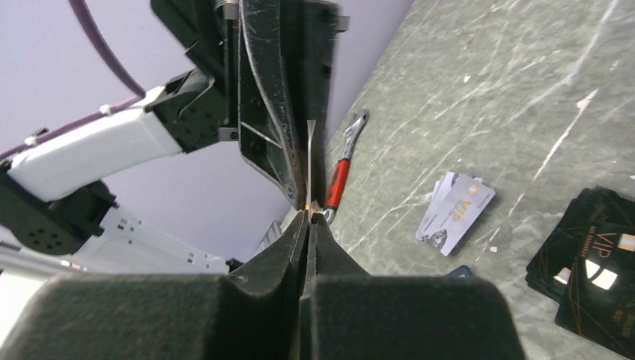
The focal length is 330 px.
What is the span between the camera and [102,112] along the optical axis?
0.330 m

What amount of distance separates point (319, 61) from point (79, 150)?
0.275 m

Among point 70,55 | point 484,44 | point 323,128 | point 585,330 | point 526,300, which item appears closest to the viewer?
point 323,128

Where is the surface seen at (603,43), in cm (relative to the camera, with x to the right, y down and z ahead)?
(27.5, -13.3, 31.6)

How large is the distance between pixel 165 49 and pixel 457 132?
1.889ft

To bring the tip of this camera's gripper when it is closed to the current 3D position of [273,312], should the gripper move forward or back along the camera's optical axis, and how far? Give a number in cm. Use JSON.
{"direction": "back", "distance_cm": 10.3}

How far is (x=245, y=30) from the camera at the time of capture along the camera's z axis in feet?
0.595

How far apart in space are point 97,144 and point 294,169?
0.834 ft

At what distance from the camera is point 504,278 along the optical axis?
0.971ft

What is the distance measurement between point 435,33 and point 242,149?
52.0 centimetres

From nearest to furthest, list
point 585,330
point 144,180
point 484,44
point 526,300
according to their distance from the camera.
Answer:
point 585,330, point 526,300, point 484,44, point 144,180

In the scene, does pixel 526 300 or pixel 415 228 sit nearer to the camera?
pixel 526 300

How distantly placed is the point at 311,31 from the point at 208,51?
120mm

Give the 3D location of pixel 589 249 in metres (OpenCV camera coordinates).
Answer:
(0.203, 0.054, 0.245)

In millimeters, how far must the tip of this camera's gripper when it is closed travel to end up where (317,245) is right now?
49

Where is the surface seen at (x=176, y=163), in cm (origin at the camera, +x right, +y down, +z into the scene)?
(-33.1, -3.3, 72.9)

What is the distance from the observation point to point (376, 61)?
0.787 m

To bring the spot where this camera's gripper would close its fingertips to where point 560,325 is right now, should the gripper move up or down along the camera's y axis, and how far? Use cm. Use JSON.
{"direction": "down", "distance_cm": 9.2}

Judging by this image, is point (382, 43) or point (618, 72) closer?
point (618, 72)

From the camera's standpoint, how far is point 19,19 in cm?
55.5

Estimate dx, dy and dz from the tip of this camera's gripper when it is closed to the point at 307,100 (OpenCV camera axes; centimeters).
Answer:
(-0.3, -6.2, 3.4)

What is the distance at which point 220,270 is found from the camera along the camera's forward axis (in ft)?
1.674

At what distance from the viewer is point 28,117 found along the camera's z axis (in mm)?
606

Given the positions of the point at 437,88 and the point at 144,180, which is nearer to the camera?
the point at 437,88

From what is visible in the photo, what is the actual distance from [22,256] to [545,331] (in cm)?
89.9

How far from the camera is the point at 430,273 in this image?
0.368 metres

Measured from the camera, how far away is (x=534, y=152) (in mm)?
326
